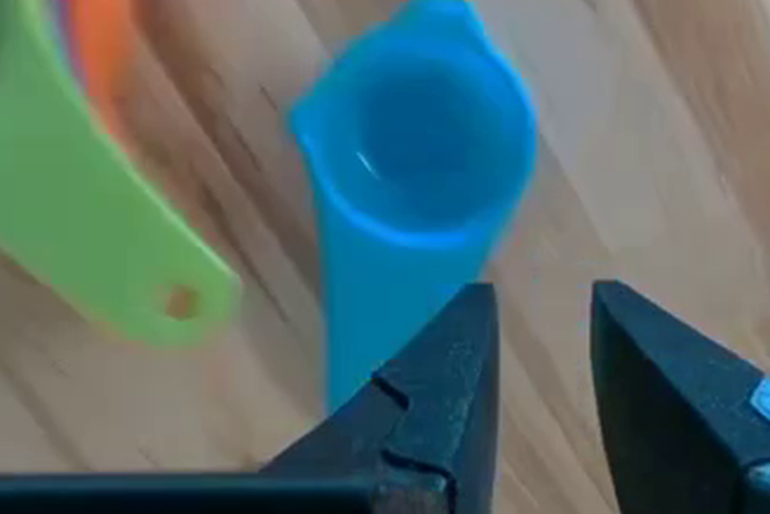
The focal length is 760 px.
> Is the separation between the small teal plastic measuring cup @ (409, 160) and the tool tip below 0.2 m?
Yes.
